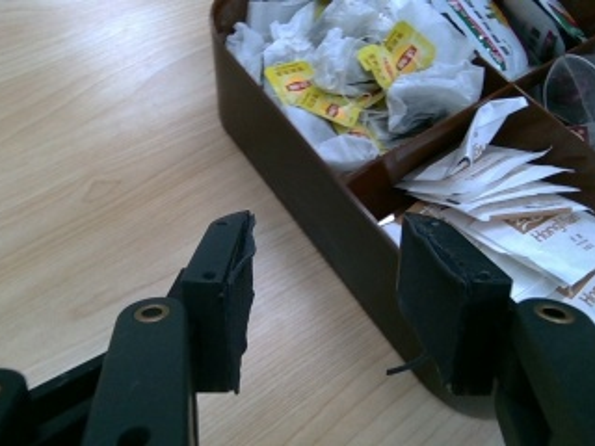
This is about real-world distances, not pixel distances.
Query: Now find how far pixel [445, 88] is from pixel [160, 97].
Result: Approximately 17.1 cm.
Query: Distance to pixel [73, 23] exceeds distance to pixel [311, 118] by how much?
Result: My estimate is 8.3 cm.
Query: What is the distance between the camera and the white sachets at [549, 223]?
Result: I'd say 19.4 cm.
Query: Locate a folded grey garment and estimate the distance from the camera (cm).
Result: I can't spot any folded grey garment.
